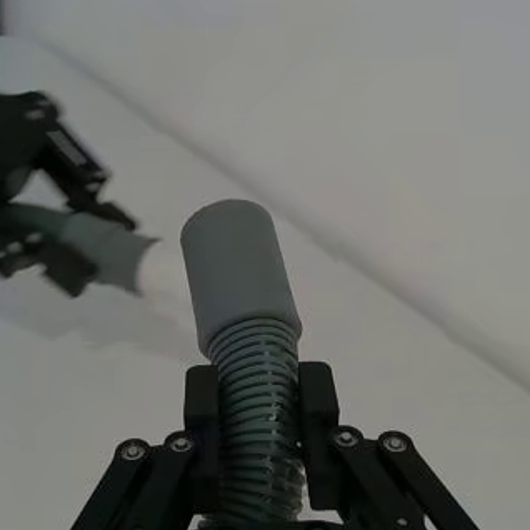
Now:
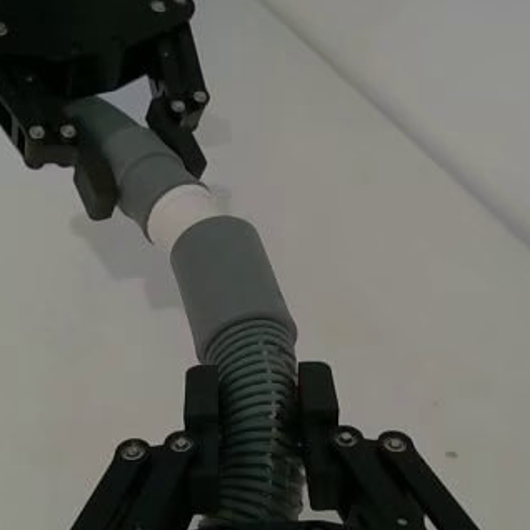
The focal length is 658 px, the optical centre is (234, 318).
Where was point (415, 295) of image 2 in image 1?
hidden
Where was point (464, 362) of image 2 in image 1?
hidden
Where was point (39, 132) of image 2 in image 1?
moved
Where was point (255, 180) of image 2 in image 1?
hidden
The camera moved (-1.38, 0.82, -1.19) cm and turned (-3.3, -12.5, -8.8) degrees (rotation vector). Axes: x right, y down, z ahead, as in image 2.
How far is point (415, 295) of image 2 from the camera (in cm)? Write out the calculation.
Same point in image 1: hidden, so can't triangulate
Estimated depth ≈ 42.8 cm
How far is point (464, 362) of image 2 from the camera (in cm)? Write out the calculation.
Same point in image 1: hidden, so can't triangulate
Estimated depth ≈ 39.2 cm
